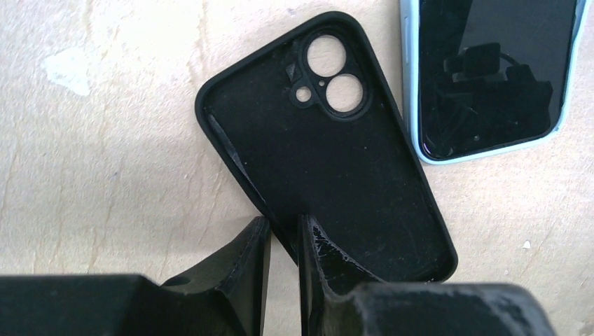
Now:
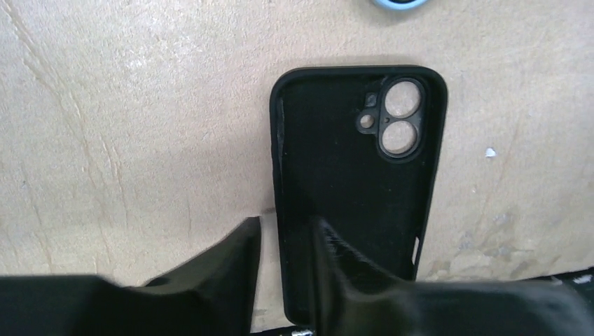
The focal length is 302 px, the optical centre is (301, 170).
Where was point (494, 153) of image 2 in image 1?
[529, 246]
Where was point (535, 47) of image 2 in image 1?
[580, 174]
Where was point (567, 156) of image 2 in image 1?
[575, 260]
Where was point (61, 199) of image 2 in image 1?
[147, 201]
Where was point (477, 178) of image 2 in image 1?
[511, 263]
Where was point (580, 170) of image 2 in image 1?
[580, 273]
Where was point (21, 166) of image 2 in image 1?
[124, 157]
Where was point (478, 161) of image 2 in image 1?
[517, 249]
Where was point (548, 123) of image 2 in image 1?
[571, 231]
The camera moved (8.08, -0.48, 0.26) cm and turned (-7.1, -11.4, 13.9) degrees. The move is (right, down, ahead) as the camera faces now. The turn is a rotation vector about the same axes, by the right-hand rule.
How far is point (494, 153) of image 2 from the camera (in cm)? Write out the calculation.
Same point in image 1: (529, 246)
Lens distortion: small
Corrected for the turn = (529, 246) rotated by (7.1, 11.4, -13.9) degrees = (647, 144)
Disparity in x = 647 - 494 = 153 px
Pixels from centre = 647 - 301 = 346 px
Depth = (focal length × move right - pixels from centre × move ahead) / disparity = (302 × 8.08 - 346 × 0.26) / 153 = (2440.16 - 89.96) / 153 = 2350.2 / 153 = 15.4 cm
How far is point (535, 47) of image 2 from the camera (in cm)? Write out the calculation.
Same point in image 1: (580, 174)
Lens distortion: small
Corrected for the turn = (580, 174) rotated by (7.1, 11.4, -13.9) degrees = (712, 38)
Disparity in x = 712 - 535 = 177 px
Pixels from centre = 712 - 301 = 411 px
Depth = (focal length × move right - pixels from centre × move ahead) / disparity = (302 × 8.08 - 411 × 0.26) / 177 = (2440.16 - 106.86) / 177 = 2333.3 / 177 = 13.2 cm
